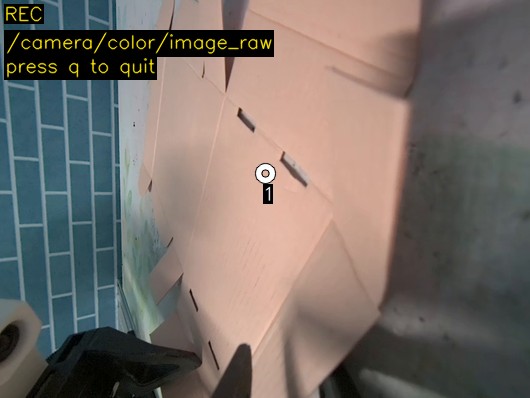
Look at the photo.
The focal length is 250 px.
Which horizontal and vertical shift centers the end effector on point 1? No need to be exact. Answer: 0.01 m to the left and 0.05 m up, then it's aligned.
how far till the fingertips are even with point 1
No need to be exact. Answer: 0.05 m.
